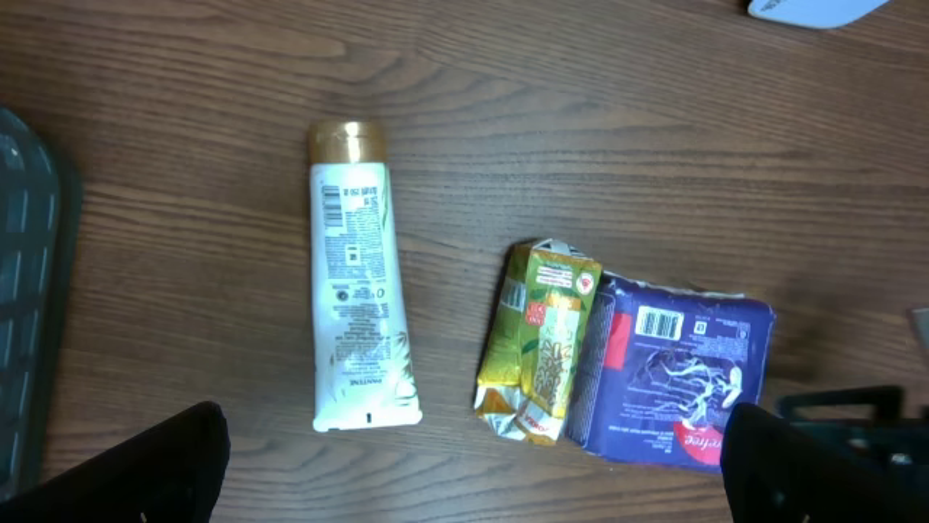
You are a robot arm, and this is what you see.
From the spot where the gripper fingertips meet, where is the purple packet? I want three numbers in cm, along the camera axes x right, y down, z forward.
[14.2, 1.9, 22.0]

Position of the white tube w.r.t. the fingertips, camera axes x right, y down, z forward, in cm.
[-6.8, 5.2, 22.9]

